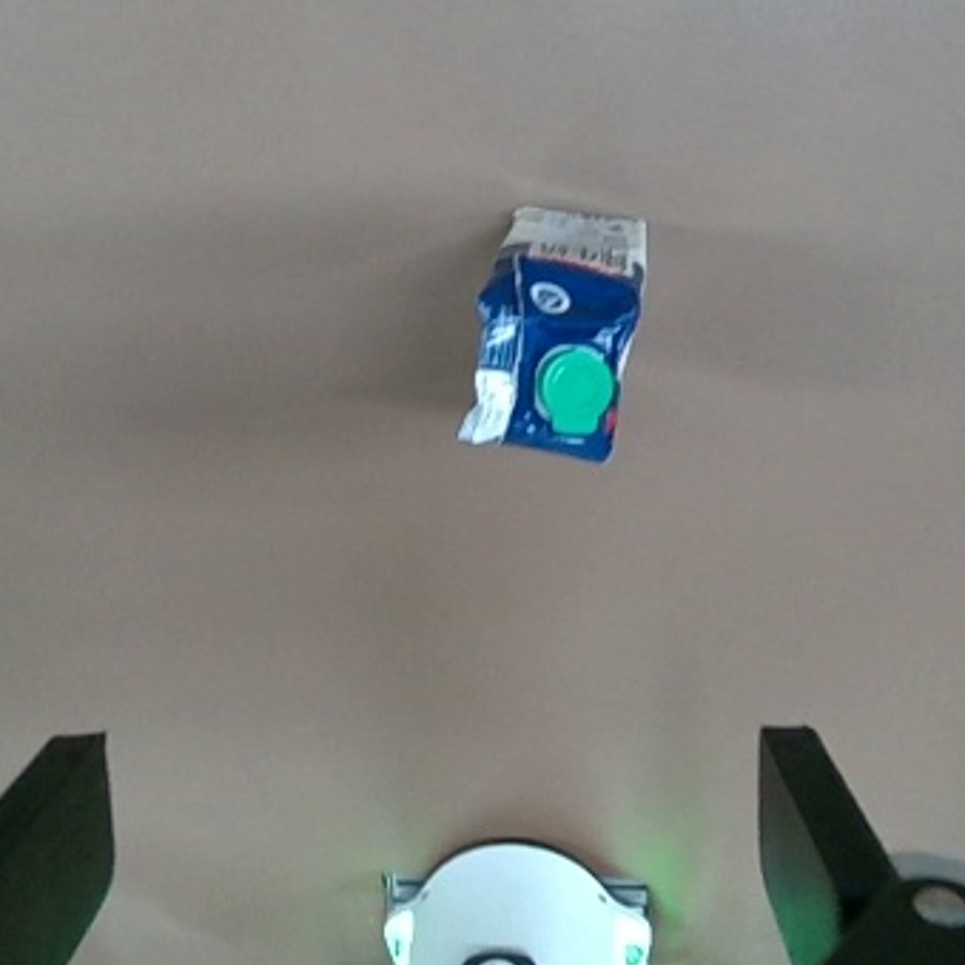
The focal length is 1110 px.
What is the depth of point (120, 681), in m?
0.756
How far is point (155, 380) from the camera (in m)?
0.690
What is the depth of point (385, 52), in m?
0.621
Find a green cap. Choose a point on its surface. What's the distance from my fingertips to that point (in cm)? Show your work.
Where the fingertips would meet: at (435, 747), depth: about 16.4 cm
Green cap: at (573, 382), depth: about 45.0 cm
Forward = object depth - fingertip depth = 45.0 - 16.4 = 28.6 cm
Right of the fingertips: about 3.7 cm
Down from the fingertips: about -4.5 cm
Straight-line distance = sqrt(forward^2 + right^2 + down^2) = sqrt(28.6^2 + 3.7^2 + (-4.5)^2) = 29.2 cm
